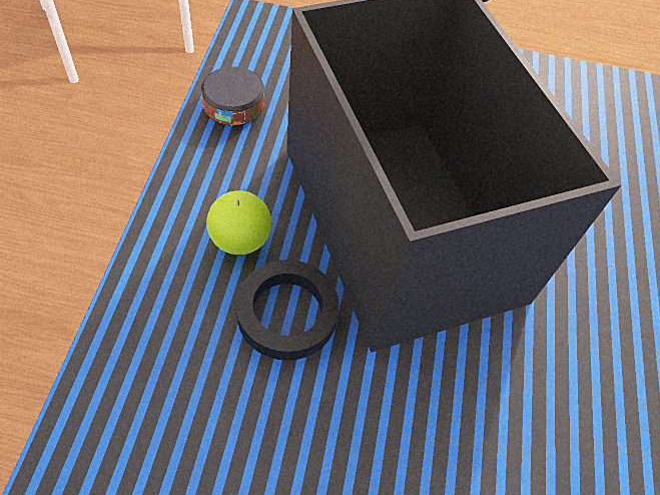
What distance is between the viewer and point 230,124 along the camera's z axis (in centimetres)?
83.8

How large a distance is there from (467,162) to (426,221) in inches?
3.45

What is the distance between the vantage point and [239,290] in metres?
0.682

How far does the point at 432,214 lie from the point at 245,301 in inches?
10.41

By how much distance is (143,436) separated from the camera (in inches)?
24.09

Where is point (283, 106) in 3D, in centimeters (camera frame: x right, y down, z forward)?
(-6.4, -19.6, 87.2)

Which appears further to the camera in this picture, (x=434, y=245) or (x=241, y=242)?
(x=241, y=242)

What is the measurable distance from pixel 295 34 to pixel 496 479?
494 millimetres

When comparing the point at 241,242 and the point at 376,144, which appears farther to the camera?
the point at 376,144

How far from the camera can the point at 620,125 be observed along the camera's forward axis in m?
0.905

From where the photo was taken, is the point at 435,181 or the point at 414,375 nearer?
the point at 414,375

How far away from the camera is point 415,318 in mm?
642

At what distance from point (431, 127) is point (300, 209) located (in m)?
0.216

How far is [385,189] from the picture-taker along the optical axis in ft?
1.720

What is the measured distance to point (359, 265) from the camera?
644mm

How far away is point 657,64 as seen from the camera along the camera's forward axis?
7.197 feet

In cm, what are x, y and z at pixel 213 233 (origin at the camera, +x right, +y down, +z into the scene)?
(-13.0, -1.5, 69.5)
